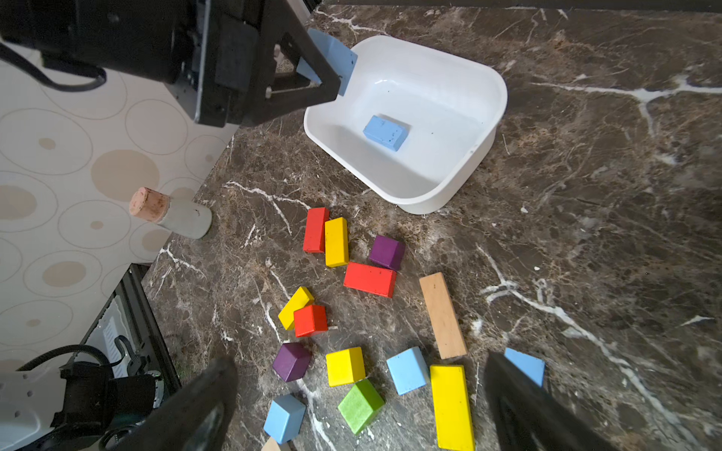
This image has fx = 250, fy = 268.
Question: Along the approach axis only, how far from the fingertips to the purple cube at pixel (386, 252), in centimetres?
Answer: 18.0 cm

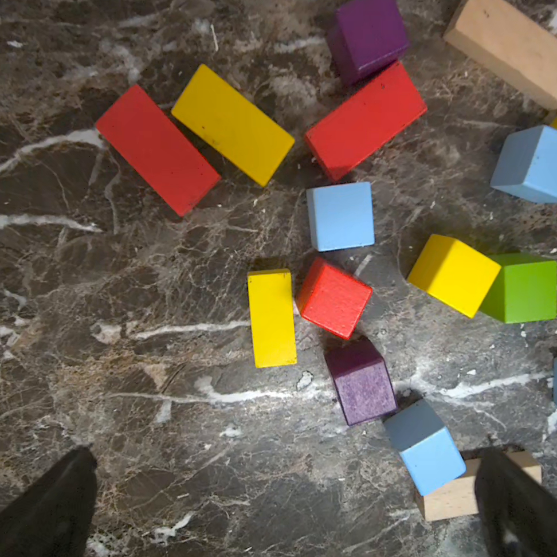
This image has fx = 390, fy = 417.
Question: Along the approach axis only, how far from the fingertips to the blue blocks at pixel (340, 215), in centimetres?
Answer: 11.7 cm

